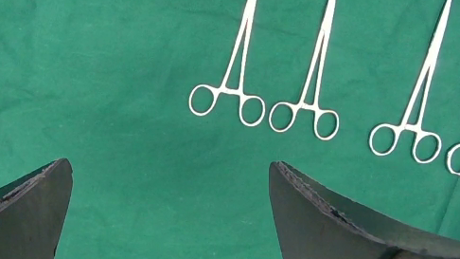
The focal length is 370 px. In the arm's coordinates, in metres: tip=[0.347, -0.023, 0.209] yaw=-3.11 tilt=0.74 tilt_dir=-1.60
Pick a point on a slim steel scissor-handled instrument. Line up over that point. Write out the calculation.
Slim steel scissor-handled instrument: at (249, 9)
Where the gripper would land: (170, 112)
Gap right in the picture ~ 0.069 m
Gap up in the picture ~ 0.092 m
Picture right, in the arm's axes = (cos(yaw), sin(yaw)) = (cos(-3.11), sin(-3.11)) = (-1.000, -0.032)
Picture up, in the arm's axes = (-sin(yaw), cos(yaw)) = (0.032, -1.000)
Move = gap right * picture right + gap up * picture up = 0.069 * (-1.000, -0.032) + 0.092 * (0.032, -1.000) = (-0.066, -0.094) m
Target = tip + move = (0.347, -0.023) + (-0.066, -0.094) = (0.281, -0.117) m
Length of the move = sqrt((-0.066)**2 + (-0.094)**2) = 0.115 m
Lined up already (within 0.02 m)? 0.115 >= 0.02, so no
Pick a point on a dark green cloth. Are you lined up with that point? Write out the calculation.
Dark green cloth: at (56, 23)
Where the gripper would land: (170, 112)
Gap right in the picture ~ -0.098 m
Gap up in the picture ~ 0.078 m
Picture right, in the arm's axes = (cos(yaw), sin(yaw)) = (cos(-3.11), sin(-3.11)) = (-1.000, -0.032)
Picture up, in the arm's axes = (-sin(yaw), cos(yaw)) = (0.032, -1.000)
Move = gap right * picture right + gap up * picture up = -0.098 * (-1.000, -0.032) + 0.078 * (0.032, -1.000) = (0.100, -0.075) m
Target = tip + move = (0.347, -0.023) + (0.100, -0.075) = (0.447, -0.098) m
Length of the move = sqrt(0.100**2 + (-0.075)**2) = 0.125 m
Lined up (within 0.02 m)? 0.125 >= 0.02, so no
